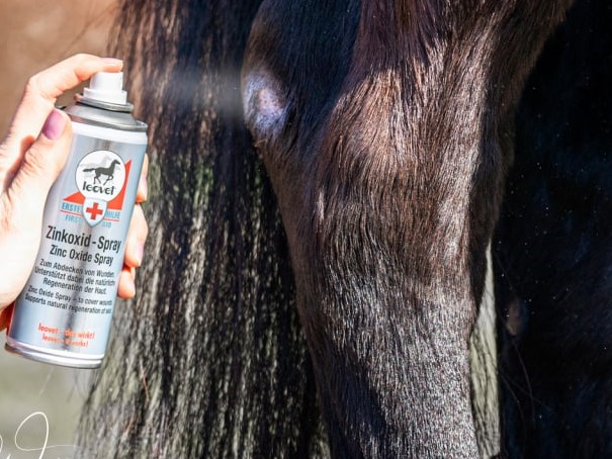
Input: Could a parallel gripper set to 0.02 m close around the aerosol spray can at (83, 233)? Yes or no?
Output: No
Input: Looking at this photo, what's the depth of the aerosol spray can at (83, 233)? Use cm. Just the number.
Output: 97.0
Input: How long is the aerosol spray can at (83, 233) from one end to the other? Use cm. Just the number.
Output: 16.8
